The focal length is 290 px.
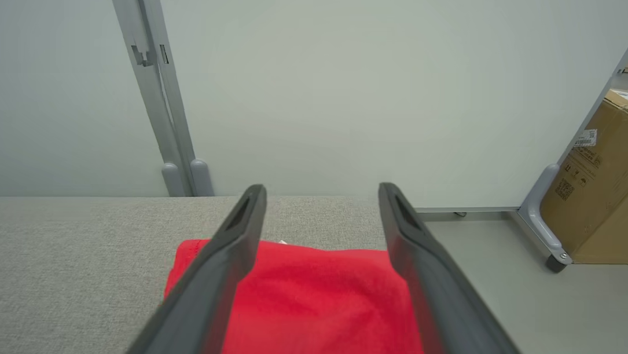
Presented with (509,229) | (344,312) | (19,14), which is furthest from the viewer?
(509,229)

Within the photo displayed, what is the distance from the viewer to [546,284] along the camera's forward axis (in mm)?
754

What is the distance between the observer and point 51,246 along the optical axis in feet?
1.012

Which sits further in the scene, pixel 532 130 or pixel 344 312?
pixel 532 130

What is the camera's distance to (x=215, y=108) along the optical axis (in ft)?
1.887

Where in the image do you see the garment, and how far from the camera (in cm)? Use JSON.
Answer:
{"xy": [312, 316], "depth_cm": 20.2}

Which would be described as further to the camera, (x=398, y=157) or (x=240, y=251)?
(x=398, y=157)

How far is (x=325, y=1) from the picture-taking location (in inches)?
17.79

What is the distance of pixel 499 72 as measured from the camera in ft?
1.752

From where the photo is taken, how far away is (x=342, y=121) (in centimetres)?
59.4

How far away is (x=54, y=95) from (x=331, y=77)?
535mm

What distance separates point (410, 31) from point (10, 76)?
0.733 m

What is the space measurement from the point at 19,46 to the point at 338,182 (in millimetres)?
672

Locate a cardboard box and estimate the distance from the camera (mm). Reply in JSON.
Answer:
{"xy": [619, 182], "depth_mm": 670}

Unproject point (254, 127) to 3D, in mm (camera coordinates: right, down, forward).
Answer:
(-125, -106, 603)

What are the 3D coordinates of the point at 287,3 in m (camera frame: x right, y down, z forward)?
(-0.042, -0.285, 0.456)

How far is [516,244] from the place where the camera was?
0.860m

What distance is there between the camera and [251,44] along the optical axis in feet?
1.635

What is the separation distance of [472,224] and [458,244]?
0.115m
